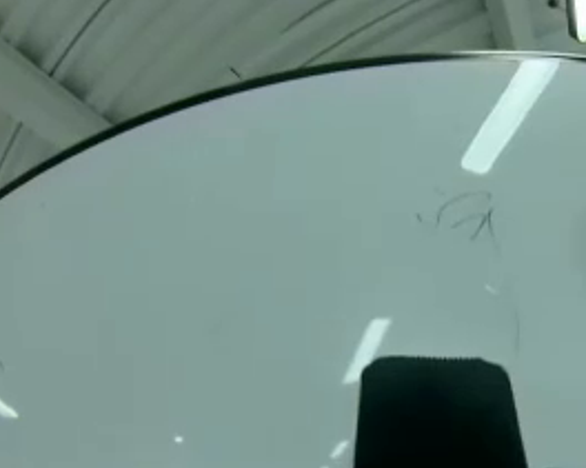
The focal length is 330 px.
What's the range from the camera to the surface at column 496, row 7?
106.1 centimetres
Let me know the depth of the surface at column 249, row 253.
17.0 centimetres
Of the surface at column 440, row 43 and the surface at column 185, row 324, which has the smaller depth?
the surface at column 185, row 324
